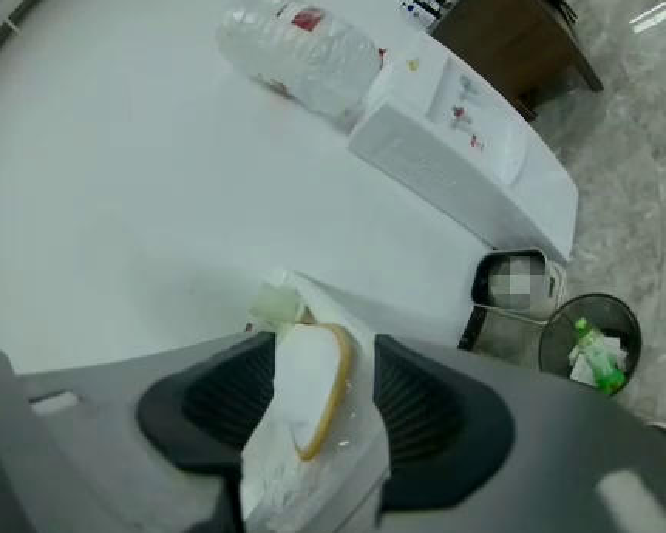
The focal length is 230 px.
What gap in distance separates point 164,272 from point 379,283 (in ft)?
1.955

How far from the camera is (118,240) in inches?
19.29

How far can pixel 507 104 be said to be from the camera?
17.61 inches

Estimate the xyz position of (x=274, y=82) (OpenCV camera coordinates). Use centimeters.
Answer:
(-15.3, -47.2, 47.5)

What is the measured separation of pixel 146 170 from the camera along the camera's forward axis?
1.597 feet

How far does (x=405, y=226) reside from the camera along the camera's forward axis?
69.8 cm

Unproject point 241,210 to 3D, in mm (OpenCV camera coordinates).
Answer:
(-240, -141, 572)

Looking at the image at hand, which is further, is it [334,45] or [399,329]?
[399,329]

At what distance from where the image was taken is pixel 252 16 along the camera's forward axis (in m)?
0.324

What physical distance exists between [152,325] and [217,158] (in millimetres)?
490

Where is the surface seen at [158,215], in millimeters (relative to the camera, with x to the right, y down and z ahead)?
(-461, -117, 514)

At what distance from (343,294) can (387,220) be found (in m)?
0.253

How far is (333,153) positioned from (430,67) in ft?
1.134

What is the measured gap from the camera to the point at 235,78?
0.513m

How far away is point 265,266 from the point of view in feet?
1.980

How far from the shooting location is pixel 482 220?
0.647m

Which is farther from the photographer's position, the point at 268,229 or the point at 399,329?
the point at 399,329

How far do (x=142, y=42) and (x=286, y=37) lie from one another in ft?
1.852

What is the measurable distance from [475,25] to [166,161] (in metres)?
1.240

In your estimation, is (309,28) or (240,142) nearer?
(309,28)

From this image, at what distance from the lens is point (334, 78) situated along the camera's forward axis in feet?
1.365
